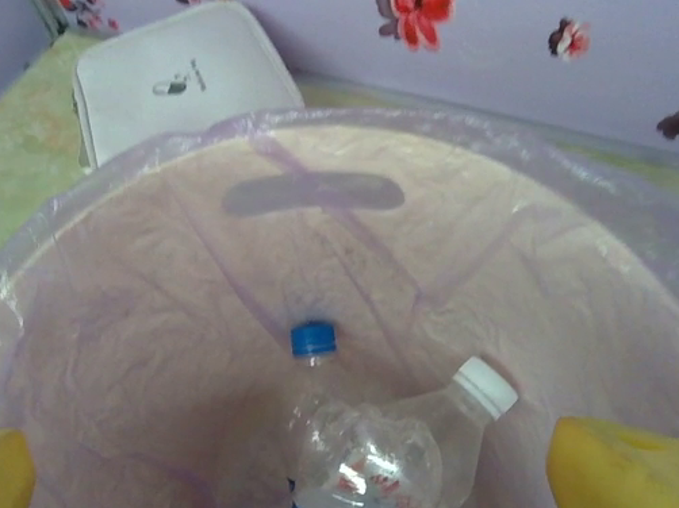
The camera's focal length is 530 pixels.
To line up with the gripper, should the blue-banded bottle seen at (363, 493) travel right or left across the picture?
Left.
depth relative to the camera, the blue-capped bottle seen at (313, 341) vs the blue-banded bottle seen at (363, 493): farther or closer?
Farther.
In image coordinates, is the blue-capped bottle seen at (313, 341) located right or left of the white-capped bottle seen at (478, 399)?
Left.
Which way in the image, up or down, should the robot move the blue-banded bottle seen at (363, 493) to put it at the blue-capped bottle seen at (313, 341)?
Up.
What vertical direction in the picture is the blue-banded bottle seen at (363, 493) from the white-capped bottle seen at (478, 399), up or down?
Down.
